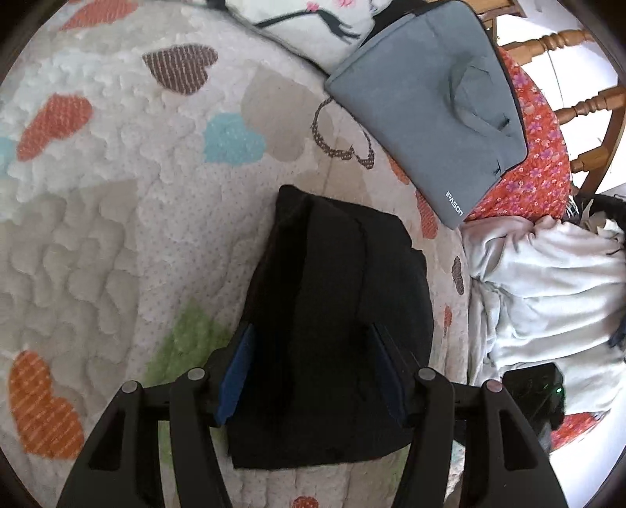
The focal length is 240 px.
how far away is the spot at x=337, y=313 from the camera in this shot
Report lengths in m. 0.115
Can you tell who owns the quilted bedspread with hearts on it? No, the photo can't show that.
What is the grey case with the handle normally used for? It is normally used for carrying and protecting a laptop.
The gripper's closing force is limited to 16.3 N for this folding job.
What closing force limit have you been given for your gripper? 16.3 N
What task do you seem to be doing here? I seem to be folding or handling a dark piece of cloth on a bed.
